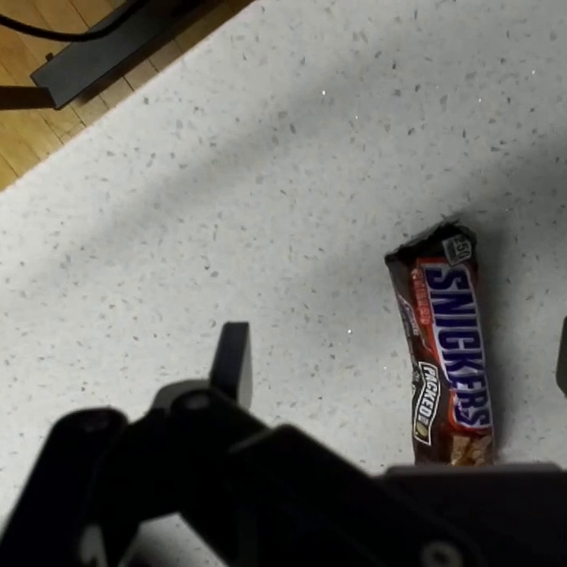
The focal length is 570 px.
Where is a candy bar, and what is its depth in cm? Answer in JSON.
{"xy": [450, 347], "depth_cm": 22.6}
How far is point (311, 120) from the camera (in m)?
0.228
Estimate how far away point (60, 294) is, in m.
0.256
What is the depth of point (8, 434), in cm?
28.2
